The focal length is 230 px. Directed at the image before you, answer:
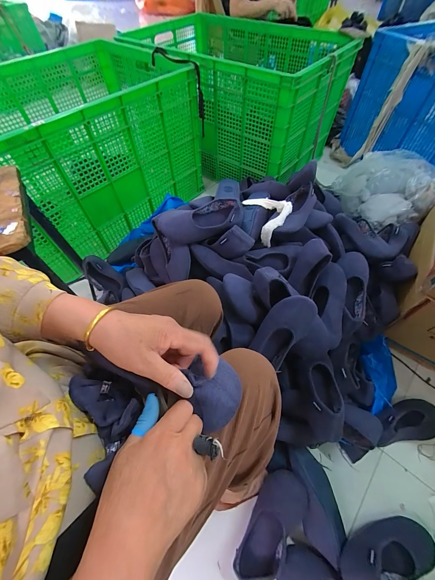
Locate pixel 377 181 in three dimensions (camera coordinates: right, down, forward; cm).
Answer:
(71.6, -48.5, 104.9)

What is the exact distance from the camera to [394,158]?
1.131 metres

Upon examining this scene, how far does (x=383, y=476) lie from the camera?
64.5 centimetres

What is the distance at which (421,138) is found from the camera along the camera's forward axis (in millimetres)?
1201

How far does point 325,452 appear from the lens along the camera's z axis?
0.678m

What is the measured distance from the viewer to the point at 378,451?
67.6 centimetres

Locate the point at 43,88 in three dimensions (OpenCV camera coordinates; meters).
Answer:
(-0.815, -0.944, 1.099)

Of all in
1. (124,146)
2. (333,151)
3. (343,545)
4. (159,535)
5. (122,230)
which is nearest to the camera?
(159,535)

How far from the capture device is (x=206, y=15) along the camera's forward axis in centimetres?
144.9

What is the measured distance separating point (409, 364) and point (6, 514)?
3.376ft

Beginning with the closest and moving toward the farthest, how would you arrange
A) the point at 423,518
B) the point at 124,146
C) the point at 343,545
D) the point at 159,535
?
the point at 159,535 < the point at 343,545 < the point at 423,518 < the point at 124,146

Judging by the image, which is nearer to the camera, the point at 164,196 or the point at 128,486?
the point at 128,486

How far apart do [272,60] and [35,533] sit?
213.0 centimetres

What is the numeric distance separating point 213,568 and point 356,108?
222.5 centimetres

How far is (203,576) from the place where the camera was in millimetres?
554

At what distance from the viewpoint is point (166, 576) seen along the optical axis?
9.96 inches

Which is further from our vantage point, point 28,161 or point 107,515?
point 28,161

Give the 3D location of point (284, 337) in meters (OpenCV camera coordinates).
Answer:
(0.156, 0.111, 0.545)

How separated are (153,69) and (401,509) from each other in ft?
6.296

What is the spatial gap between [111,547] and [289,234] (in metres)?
0.764

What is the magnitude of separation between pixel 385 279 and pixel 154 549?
2.828 feet

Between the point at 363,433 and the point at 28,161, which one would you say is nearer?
the point at 363,433

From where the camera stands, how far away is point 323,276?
0.670 meters
